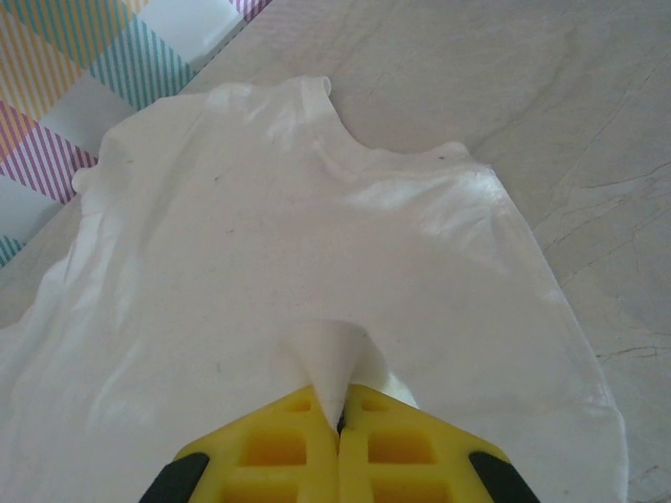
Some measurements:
Estimate the distance between the camera and pixel (106, 22). Give it in inches. Leave out the unit.
Answer: 17.5
Estimate the distance between the camera and pixel (80, 77). Give it in inches. Leave out the unit.
Answer: 18.4
Estimate the distance between the camera and pixel (225, 258). Give it in inches. Leave out the unit.
Answer: 13.1
Estimate the distance between the camera and pixel (375, 270). Give it in inches. Leave out the unit.
Answer: 10.0
Estimate the distance between the camera and pixel (569, 343). Give it in inches. Leave out the unit.
Answer: 7.3
